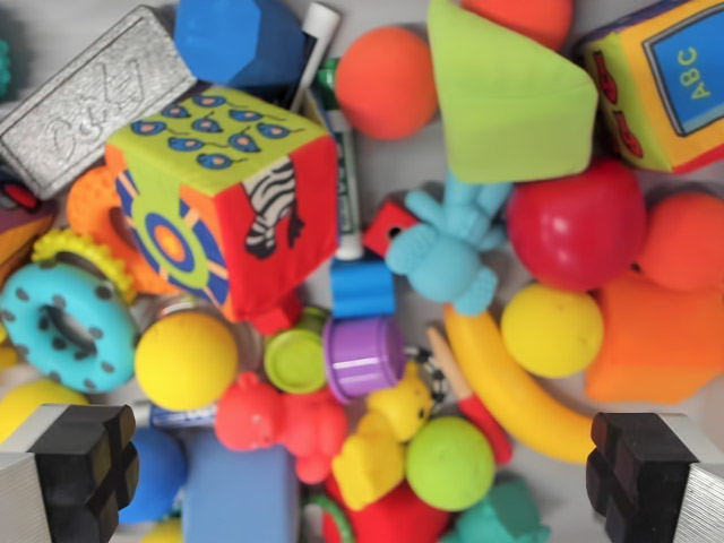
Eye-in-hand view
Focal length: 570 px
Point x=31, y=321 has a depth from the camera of thirty-seven centimetres.
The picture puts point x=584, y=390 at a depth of forty-one centimetres.
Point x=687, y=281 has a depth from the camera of thirty-five centimetres.
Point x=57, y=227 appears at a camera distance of thirty-nine centimetres.
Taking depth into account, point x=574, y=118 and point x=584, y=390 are twenty-one centimetres apart.
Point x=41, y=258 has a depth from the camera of thirty-seven centimetres.
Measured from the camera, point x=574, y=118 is twenty-seven centimetres away.
